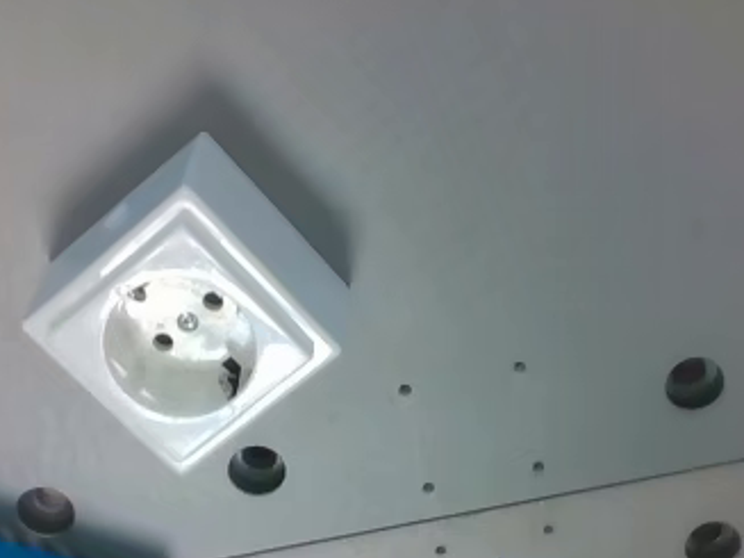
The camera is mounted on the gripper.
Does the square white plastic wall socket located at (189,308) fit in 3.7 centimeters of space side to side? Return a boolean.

False

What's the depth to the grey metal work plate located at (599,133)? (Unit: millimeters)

Approximately 388 millimeters

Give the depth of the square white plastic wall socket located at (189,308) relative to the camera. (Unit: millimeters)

Approximately 376 millimeters

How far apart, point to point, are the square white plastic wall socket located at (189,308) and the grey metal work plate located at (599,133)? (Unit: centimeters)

Approximately 12.4 centimeters

